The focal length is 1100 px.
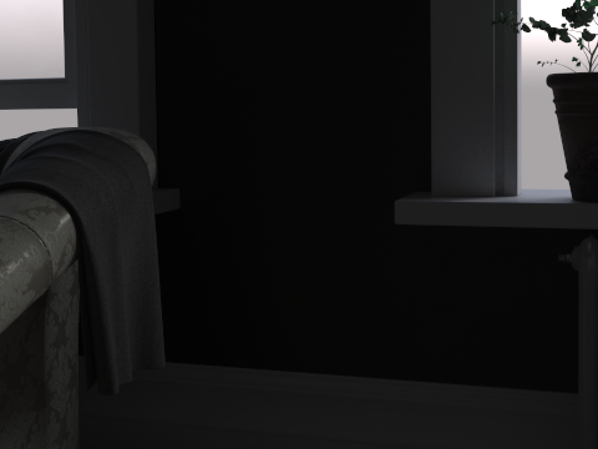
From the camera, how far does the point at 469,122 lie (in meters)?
3.19

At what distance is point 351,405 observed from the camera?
351 cm

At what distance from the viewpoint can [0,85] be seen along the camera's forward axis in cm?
372

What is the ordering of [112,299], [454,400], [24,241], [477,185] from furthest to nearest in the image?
[454,400], [477,185], [112,299], [24,241]

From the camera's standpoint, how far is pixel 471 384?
3413 mm

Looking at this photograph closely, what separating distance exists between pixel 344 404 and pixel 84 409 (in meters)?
0.93

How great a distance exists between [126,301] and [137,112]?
1.11 metres

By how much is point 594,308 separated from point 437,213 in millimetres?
480

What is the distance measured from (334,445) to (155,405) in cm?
63

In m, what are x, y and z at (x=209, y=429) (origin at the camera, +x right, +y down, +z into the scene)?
(-0.29, 0.67, 3.66)

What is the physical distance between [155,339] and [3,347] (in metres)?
0.39

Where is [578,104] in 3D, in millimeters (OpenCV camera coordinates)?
(730, -316, 2941)

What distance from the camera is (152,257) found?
260cm

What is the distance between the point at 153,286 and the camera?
260 centimetres

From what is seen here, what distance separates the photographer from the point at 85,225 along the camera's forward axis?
88.8 inches

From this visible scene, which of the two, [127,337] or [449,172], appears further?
[449,172]

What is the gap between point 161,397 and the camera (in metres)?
3.71

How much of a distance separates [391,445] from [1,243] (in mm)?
1762

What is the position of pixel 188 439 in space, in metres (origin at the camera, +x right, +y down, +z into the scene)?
(-0.37, 0.71, 3.67)

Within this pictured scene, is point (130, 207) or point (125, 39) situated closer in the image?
point (130, 207)

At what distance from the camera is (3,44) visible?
12.2ft

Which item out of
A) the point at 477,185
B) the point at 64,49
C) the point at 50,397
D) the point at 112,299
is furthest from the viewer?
the point at 64,49

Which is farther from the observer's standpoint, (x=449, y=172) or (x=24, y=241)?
(x=449, y=172)
